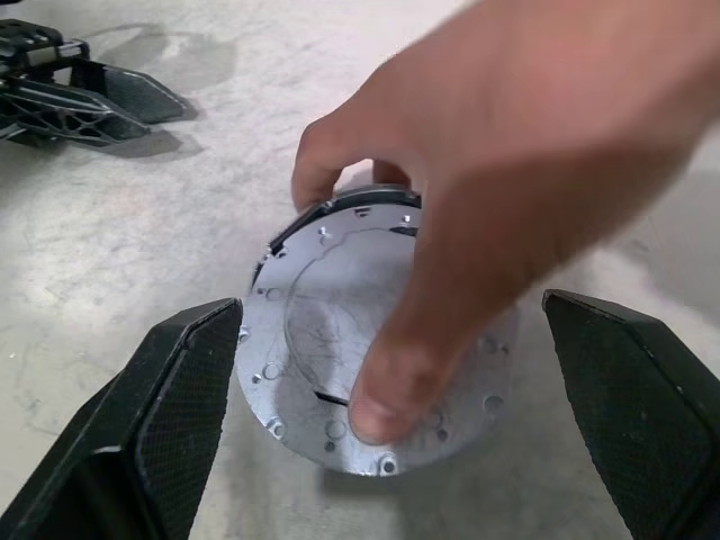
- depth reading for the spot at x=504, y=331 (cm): 13
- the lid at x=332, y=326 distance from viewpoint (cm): 12
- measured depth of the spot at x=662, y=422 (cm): 6
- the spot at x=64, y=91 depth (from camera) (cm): 22
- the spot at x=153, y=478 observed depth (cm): 6
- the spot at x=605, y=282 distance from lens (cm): 17
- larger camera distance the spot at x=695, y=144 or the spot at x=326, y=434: spot at x=326, y=434
